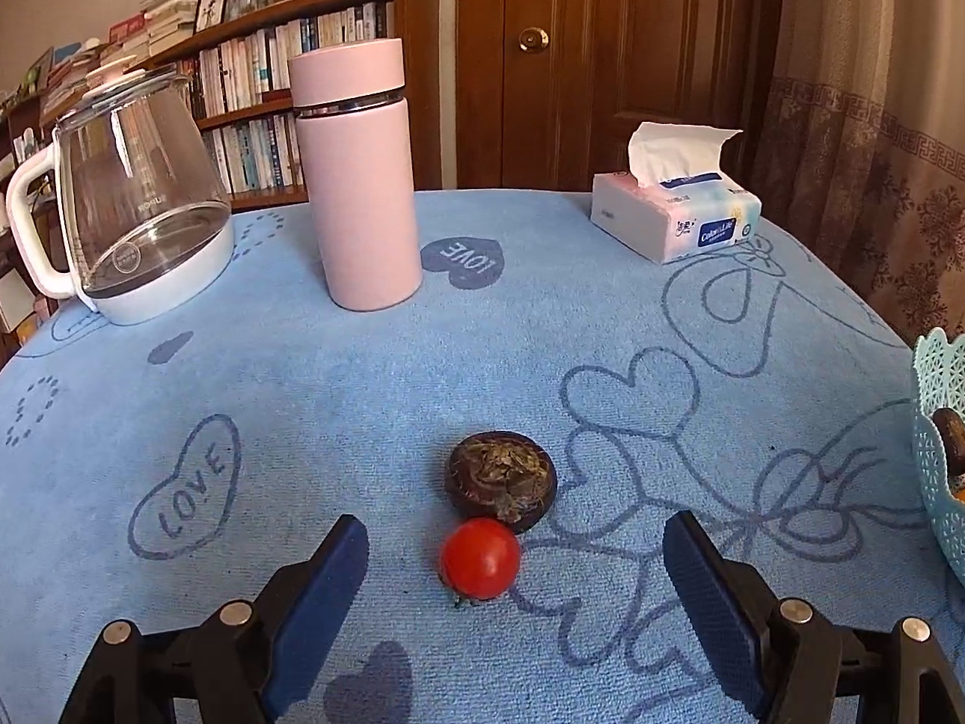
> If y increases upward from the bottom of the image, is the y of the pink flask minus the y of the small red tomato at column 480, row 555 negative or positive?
Positive
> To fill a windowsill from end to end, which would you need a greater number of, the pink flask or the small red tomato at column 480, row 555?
The small red tomato
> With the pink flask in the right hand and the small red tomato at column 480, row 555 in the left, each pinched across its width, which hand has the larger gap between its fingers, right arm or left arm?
Right arm
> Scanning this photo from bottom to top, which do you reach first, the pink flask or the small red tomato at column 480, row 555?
The small red tomato
